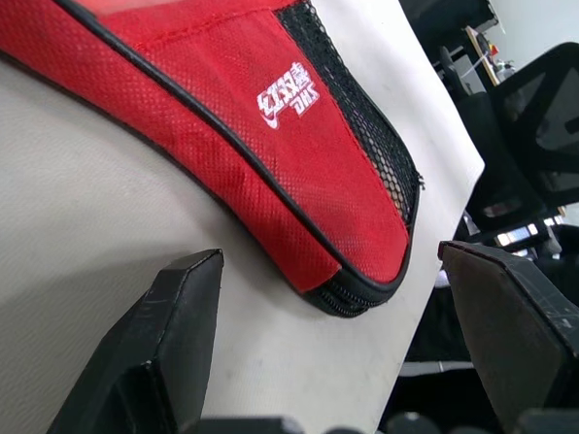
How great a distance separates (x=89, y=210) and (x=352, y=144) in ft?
0.332

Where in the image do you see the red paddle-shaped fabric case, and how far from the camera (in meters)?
(275, 135), 0.115 meters

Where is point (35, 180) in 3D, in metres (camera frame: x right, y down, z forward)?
(-0.055, -0.008, 0.082)

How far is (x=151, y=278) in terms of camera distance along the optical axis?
9.4 centimetres

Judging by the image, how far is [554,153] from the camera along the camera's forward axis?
43.50 inches

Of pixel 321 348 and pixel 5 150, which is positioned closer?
pixel 5 150

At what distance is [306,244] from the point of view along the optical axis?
0.366 feet

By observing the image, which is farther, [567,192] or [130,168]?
[567,192]

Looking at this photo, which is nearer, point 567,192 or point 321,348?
point 321,348

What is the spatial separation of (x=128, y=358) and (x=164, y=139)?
0.056m

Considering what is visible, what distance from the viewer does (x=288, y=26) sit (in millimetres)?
157

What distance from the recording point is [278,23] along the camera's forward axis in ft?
0.479

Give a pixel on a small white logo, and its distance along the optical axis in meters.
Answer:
[287,92], 0.131 meters

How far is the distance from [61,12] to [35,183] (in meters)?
0.037

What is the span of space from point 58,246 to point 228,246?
1.79 inches

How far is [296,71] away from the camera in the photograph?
0.139 meters

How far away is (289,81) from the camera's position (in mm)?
134

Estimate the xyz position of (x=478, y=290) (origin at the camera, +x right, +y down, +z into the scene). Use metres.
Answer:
(0.044, 0.017, 0.087)

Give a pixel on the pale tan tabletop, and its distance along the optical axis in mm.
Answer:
(73, 262), 82 mm

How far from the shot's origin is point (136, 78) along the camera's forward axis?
88mm
